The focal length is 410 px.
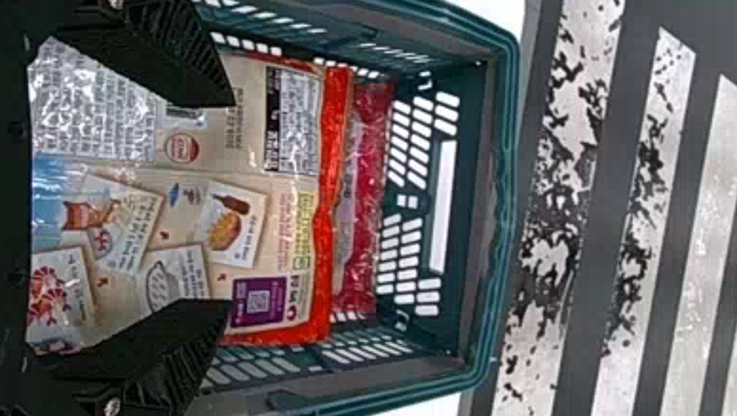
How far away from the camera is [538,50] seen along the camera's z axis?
153.9 cm

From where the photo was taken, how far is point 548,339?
1.758 metres

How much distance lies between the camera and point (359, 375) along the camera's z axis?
22.4cm

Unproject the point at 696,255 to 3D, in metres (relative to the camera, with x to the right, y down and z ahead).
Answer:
(1.954, 0.284, 2.399)

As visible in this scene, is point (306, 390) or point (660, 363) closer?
point (306, 390)

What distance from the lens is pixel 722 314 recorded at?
8.780 ft

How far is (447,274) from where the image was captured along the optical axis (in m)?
0.267

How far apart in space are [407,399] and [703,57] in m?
2.846

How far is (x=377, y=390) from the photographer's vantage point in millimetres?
211

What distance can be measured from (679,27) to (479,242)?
2531mm

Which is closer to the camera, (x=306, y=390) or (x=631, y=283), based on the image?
(x=306, y=390)

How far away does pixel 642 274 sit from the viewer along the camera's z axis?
2.104 m

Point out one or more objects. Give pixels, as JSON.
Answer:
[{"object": "red snack bag", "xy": [365, 196]}]

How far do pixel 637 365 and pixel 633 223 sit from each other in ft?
2.643

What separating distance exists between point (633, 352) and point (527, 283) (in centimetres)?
101.6

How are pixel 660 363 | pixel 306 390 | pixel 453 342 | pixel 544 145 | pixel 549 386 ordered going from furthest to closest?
pixel 660 363 > pixel 549 386 > pixel 544 145 > pixel 453 342 > pixel 306 390

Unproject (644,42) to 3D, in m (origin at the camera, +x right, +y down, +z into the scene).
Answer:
(1.308, -0.784, 1.898)

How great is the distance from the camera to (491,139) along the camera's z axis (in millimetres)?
244
